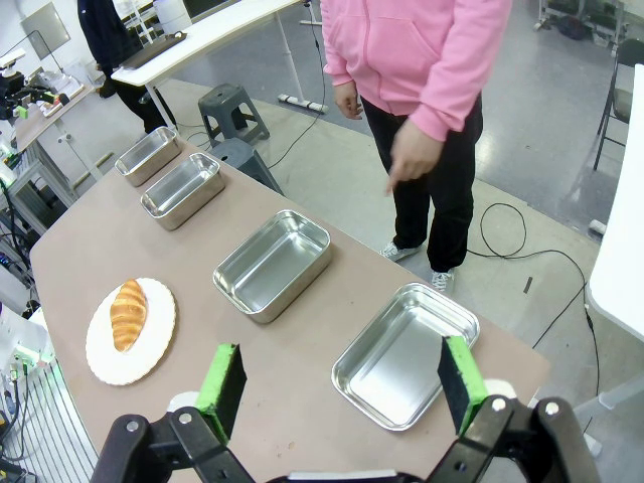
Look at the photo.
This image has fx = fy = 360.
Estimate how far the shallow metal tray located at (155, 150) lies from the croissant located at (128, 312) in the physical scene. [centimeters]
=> A straight line from the croissant located at (128, 312) to the shallow metal tray located at (155, 150) would be 57.1 cm long.
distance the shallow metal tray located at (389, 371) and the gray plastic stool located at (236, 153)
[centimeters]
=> As the crow flies, the shallow metal tray located at (389, 371) to the gray plastic stool located at (236, 153) is 144.3 cm.
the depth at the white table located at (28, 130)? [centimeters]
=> Seen from the camera, the white table located at (28, 130) lies at a depth of 171.5 cm.
